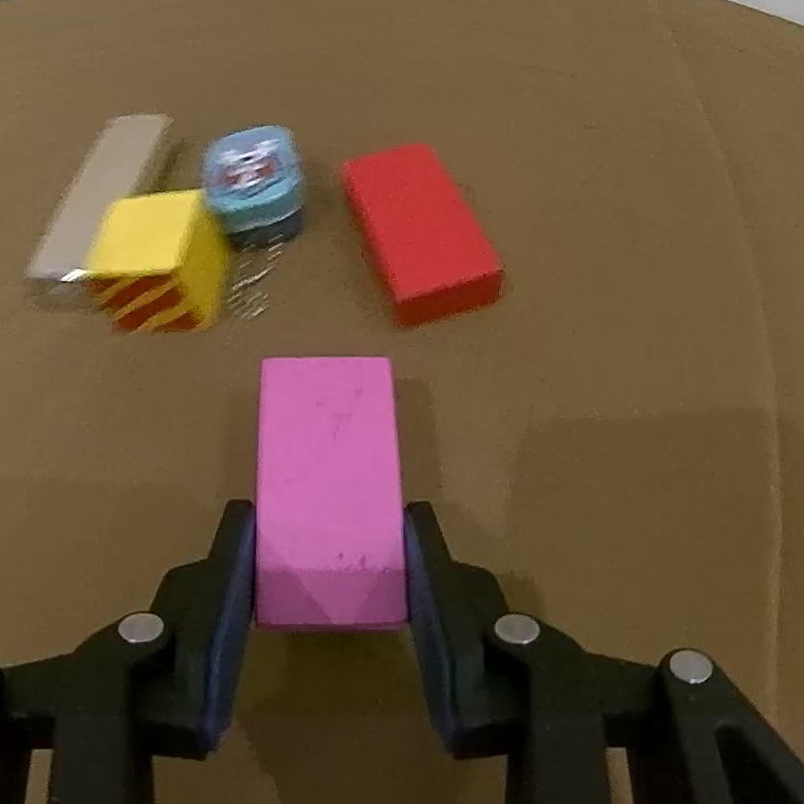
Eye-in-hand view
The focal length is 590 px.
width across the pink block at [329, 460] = 0.030m
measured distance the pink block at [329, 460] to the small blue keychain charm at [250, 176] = 0.097m
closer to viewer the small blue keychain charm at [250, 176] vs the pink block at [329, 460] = The pink block
